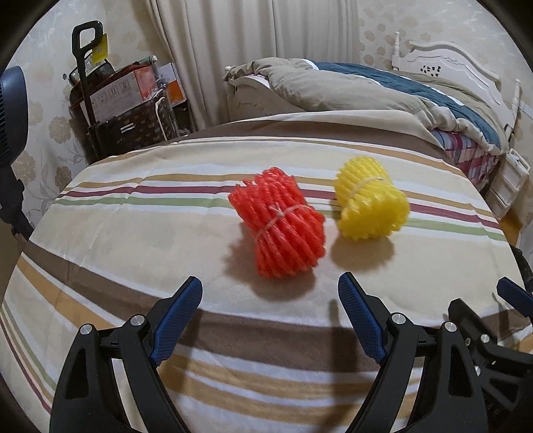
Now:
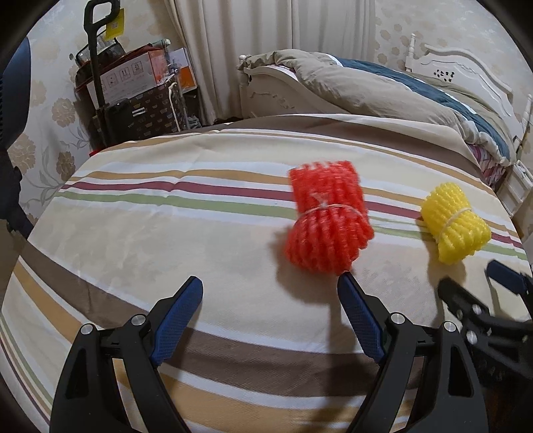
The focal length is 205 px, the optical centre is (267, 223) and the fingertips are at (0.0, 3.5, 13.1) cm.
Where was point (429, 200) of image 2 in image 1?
[337, 175]
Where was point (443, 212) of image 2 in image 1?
[347, 185]
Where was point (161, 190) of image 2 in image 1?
[125, 193]
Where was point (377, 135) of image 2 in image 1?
[317, 128]
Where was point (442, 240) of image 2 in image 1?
[348, 208]
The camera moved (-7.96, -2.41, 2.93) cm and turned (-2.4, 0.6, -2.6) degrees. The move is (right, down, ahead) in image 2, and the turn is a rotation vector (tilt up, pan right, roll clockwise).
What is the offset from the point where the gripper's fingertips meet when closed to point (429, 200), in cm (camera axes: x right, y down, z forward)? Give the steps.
Same point in image 1: (337, 175)
Lens distortion: too large to triangulate
Depth ≈ 13.7 cm
Right of the camera ≈ 14.2 cm
Down from the camera ≈ -2.1 cm
From the fingertips = (right, down, depth) - fingertips = (14.2, -2.1, 13.7) - (0.0, 3.5, 13.1) = (14.2, -5.6, 0.6) cm
Between the fingers? no
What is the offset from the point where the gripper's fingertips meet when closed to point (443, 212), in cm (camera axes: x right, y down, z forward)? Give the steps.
Same point in image 1: (347, 185)
Lens distortion: too large to triangulate
Depth ≈ 12.0 cm
Right of the camera ≈ 14.2 cm
Down from the camera ≈ -0.9 cm
From the fingertips = (right, down, depth) - fingertips = (14.2, -0.9, 12.0) - (0.0, 3.5, 13.1) = (14.2, -4.4, -1.1) cm
Between the fingers? no
